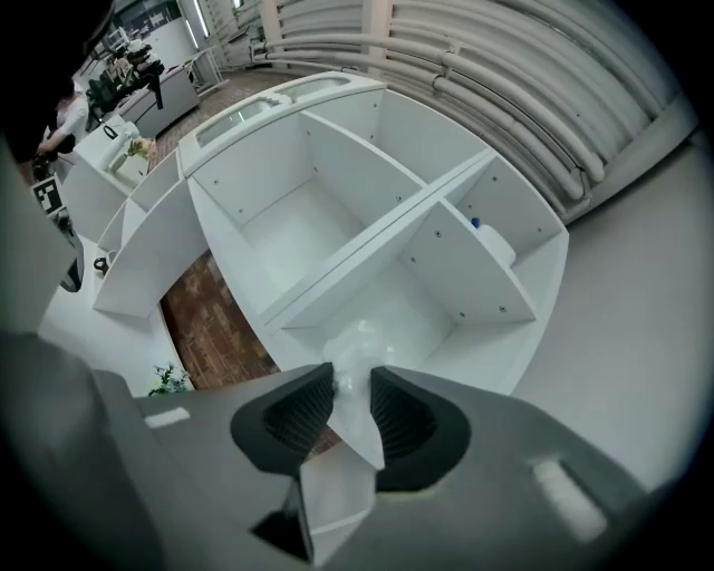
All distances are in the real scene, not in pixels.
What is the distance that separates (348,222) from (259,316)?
391 millimetres

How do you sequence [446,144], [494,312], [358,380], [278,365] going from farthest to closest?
[446,144] > [494,312] > [278,365] > [358,380]

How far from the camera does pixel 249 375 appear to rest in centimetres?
44.3

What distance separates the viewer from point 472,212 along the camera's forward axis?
1.473 feet

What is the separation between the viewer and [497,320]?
27.2cm

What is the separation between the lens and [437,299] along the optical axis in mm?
427

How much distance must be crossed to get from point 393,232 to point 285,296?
159mm

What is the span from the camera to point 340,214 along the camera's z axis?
497 millimetres

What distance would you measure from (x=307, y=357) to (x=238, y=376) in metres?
0.451

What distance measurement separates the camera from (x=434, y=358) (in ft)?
1.214

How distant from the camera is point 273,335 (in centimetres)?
17.9

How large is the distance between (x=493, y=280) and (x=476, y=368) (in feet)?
0.501

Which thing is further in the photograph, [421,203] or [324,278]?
[421,203]

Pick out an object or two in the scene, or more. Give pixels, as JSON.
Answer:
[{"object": "pack", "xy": [354, 375]}]

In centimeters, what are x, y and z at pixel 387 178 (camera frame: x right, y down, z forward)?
(6.3, -19.6, 28.3)

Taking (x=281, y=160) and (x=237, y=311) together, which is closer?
(x=281, y=160)

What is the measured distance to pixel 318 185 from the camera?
523 mm

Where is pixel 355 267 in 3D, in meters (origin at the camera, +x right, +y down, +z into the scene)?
(0.001, -0.019, 0.202)
